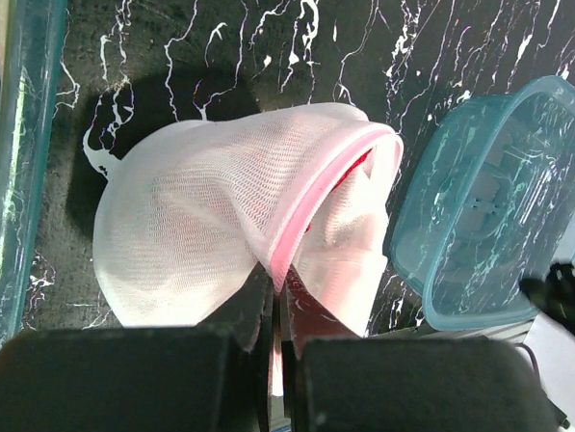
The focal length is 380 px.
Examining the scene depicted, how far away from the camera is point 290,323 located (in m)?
0.08

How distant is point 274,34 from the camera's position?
246 mm

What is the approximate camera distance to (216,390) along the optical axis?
0.03 m

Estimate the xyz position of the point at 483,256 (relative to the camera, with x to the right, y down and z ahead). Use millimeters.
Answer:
(280, 57, 534)

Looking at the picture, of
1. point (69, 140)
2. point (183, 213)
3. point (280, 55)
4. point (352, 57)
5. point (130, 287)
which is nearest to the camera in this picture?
point (183, 213)

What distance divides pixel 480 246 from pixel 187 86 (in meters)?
0.45

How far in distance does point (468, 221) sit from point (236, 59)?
1.206ft

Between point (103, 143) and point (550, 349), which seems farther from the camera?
point (550, 349)

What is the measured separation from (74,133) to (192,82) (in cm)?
7.3

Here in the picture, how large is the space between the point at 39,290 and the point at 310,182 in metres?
0.20

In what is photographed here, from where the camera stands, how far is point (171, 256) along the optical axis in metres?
0.16

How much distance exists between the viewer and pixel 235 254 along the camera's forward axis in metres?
0.14

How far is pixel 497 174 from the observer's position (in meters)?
0.47

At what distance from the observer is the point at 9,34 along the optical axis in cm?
17.3

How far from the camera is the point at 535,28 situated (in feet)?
1.33

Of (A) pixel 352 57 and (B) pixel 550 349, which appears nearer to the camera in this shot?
(A) pixel 352 57

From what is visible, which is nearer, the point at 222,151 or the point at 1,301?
the point at 222,151

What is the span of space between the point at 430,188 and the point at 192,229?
25.3 cm

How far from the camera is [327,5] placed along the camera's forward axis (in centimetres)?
25.9

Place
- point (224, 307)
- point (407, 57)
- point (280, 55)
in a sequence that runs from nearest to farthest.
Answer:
point (224, 307), point (280, 55), point (407, 57)

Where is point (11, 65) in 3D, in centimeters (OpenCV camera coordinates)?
(-13.2, -7.2, 17.7)

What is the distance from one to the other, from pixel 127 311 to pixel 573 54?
58.2 centimetres

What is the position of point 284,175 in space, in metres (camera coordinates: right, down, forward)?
(-0.001, -0.013, 0.123)
